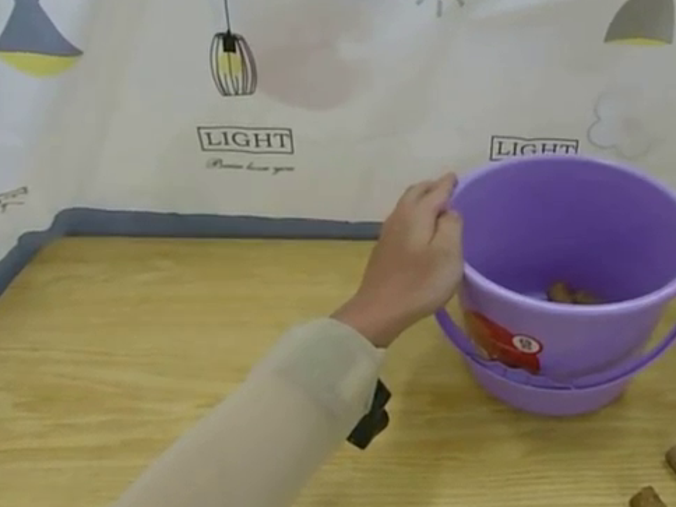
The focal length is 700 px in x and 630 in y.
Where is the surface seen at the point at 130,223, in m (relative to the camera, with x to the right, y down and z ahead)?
(-0.220, -0.038, 0.826)

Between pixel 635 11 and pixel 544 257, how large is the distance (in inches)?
9.94

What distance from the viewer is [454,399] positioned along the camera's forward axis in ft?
2.02

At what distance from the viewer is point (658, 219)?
1.901 feet

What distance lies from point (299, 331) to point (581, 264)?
0.912 ft

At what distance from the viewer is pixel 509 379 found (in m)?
0.54

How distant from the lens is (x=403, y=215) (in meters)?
0.51

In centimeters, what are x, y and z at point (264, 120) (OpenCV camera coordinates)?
(-7.1, -14.6, 70.6)

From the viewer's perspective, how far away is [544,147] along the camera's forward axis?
68.6cm

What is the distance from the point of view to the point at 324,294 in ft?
2.46

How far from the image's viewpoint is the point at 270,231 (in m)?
0.80

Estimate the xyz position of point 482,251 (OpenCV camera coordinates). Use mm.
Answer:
(124, 0, 599)

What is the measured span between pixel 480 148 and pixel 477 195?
0.14m

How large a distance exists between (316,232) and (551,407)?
1.119 ft

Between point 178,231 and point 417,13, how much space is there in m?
0.38

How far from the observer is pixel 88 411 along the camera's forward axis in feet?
2.16

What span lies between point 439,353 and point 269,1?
1.253 ft

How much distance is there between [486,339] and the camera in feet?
1.79
